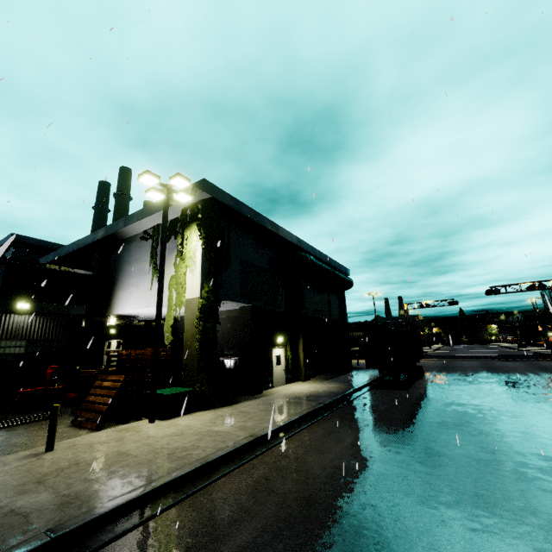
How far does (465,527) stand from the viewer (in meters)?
4.35

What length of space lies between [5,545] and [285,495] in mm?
4351

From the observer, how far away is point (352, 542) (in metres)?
4.12

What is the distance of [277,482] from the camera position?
6000mm

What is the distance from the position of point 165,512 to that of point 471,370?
28.4 meters

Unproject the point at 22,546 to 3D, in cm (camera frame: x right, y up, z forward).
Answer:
(-355, -380, 388)

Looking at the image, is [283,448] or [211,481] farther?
[211,481]

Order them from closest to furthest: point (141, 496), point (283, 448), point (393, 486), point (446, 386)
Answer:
point (283, 448) → point (141, 496) → point (393, 486) → point (446, 386)

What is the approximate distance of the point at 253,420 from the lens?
33.0 feet

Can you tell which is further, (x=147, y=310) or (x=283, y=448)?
(x=147, y=310)

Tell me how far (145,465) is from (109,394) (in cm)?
537

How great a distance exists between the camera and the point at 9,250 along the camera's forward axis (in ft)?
108

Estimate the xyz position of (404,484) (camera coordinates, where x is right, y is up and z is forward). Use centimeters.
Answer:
(267, -432, 572)

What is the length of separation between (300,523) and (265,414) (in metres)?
6.47

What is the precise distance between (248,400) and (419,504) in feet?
32.2

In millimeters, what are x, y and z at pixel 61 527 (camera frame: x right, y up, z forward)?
(-3313, -3886, 4266)

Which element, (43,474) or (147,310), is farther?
(147,310)

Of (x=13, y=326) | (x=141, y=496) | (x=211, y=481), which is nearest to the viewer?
(x=141, y=496)

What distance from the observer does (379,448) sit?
25.1ft

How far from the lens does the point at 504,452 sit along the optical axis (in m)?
7.10

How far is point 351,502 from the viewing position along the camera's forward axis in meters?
5.15

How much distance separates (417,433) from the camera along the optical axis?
880 centimetres

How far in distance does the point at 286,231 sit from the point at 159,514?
55.5 ft
